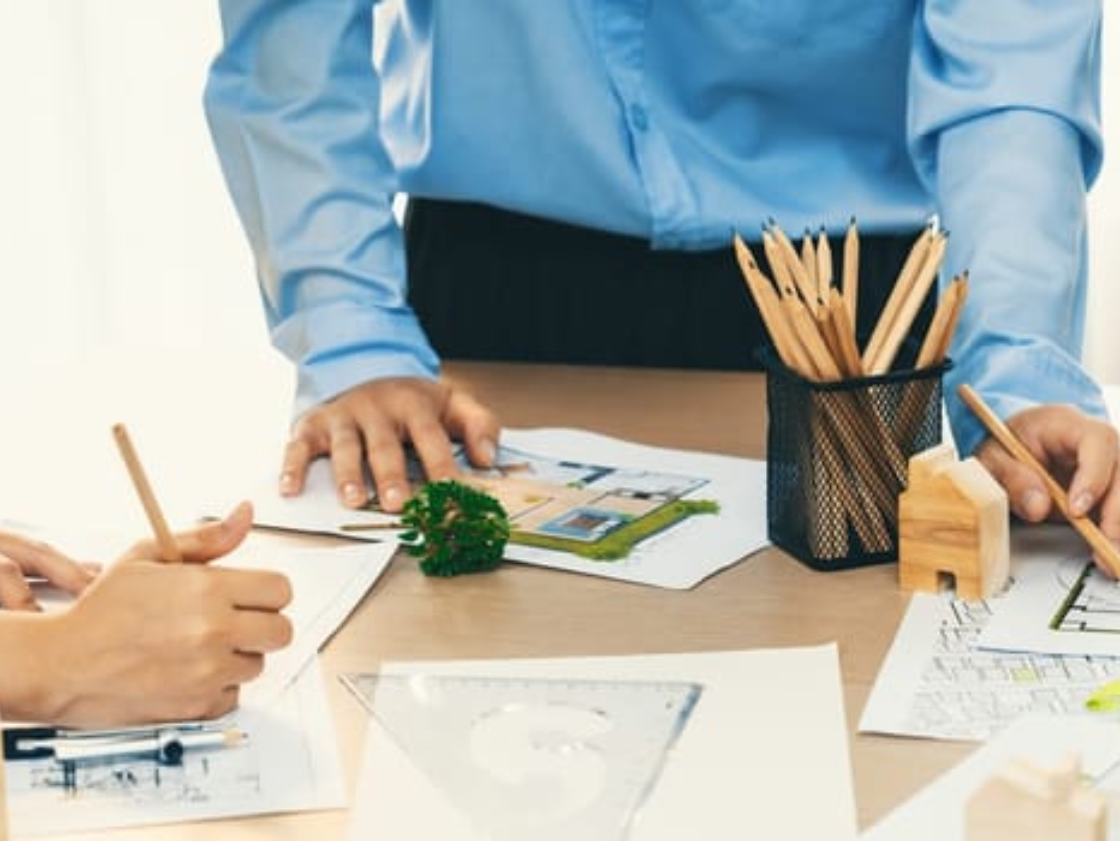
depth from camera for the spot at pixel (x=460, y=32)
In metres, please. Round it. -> Around 1.92 m.
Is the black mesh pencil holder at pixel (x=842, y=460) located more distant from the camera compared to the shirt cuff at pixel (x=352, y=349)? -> no
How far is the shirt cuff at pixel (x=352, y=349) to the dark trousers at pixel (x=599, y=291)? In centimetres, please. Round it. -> Best guess: 22 cm.
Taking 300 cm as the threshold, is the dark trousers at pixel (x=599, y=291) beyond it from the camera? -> no
